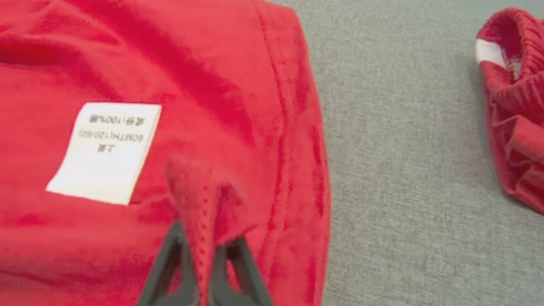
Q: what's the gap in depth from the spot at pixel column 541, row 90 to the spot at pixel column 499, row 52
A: 2.7 inches
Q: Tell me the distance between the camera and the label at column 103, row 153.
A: 6.6 inches
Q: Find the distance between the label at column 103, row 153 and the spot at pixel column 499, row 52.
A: 7.7 inches
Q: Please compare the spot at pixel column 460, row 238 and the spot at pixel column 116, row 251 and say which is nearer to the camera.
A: The spot at pixel column 116, row 251
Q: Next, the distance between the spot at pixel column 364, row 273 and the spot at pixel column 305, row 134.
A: 2.1 inches
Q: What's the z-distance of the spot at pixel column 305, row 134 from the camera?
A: 7.3 inches
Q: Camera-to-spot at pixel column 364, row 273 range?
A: 6.4 inches
